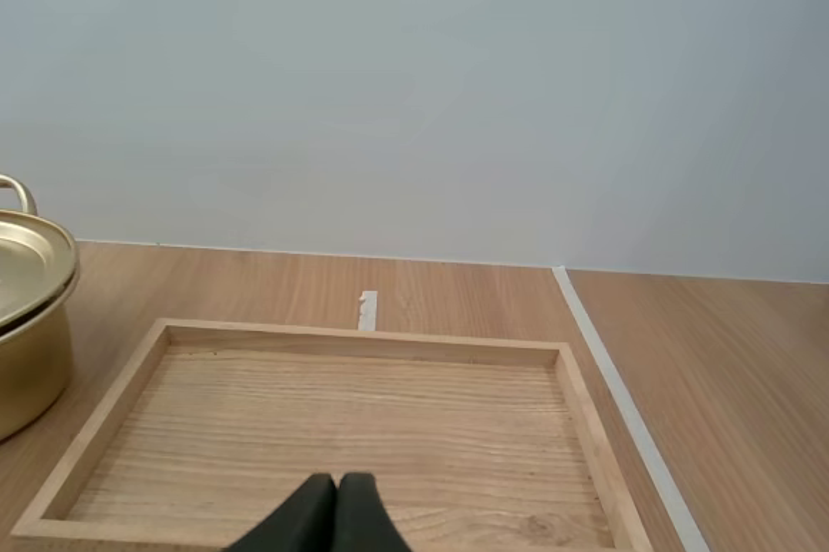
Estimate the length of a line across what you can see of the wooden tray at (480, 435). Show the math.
Actual size: about 26.0 cm
Edge pixels: (72, 443), (619, 472)
Size in pixels = sqrt((619 - 72)^2 + (472 - 443)^2) = 548 px
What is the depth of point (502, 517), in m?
0.258
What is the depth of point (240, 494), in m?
0.258
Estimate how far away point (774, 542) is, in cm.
26.6
